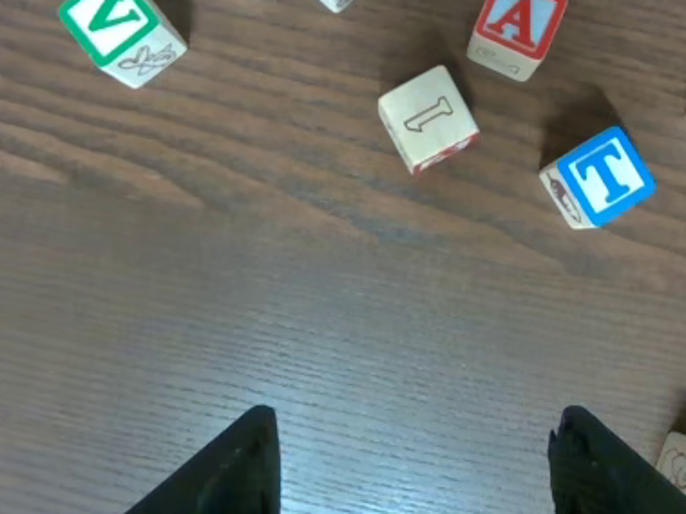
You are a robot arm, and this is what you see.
Someone directly in front of the camera, looking back at it, wants to face the block seen at column 114, row 22. Should they turn right or left? -> right
Turning the picture 90 degrees anticlockwise into portrait, which half would hold the block seen at column 114, row 22, the top or bottom? -> bottom
